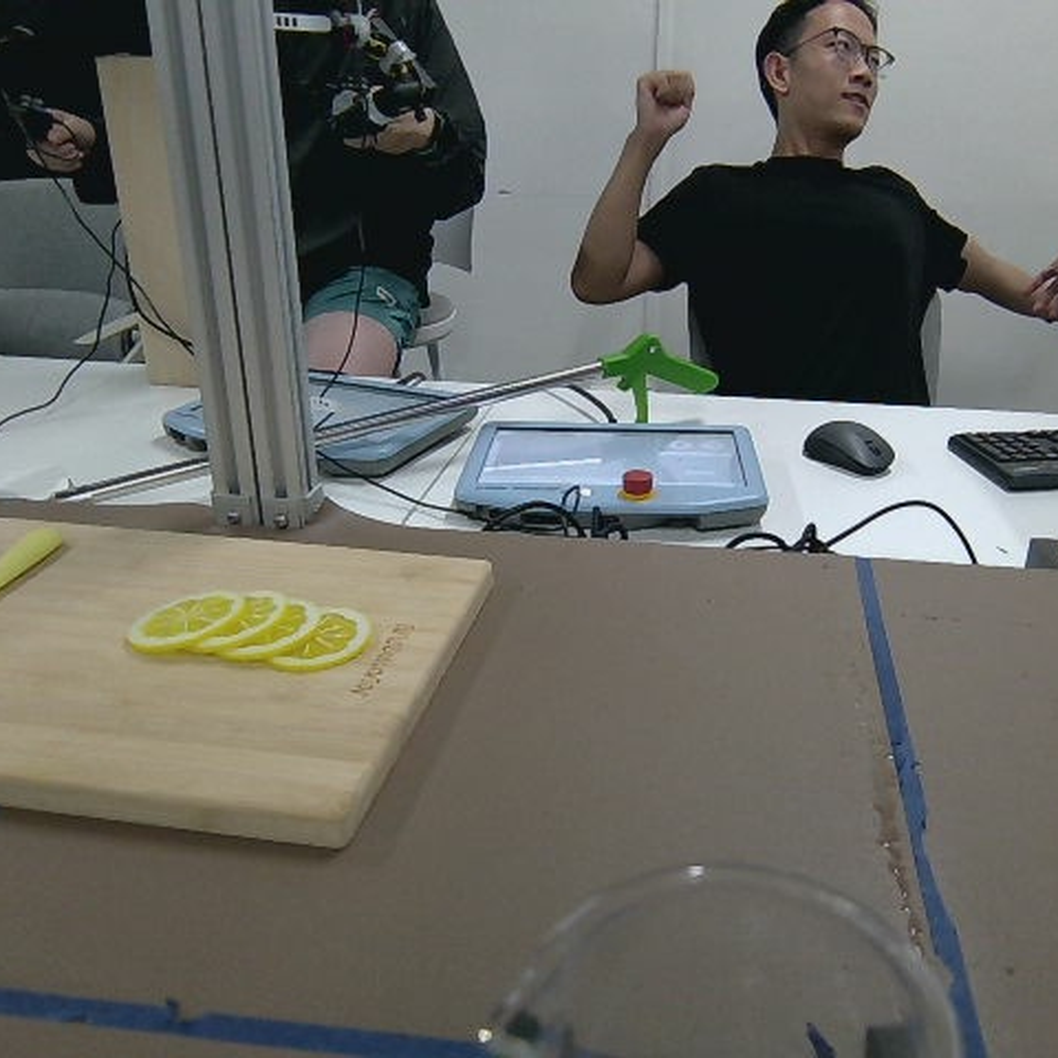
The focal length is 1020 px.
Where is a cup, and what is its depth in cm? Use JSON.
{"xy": [730, 959], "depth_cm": 37.4}
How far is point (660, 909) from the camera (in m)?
0.395
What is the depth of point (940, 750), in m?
0.494
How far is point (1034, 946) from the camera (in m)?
0.384
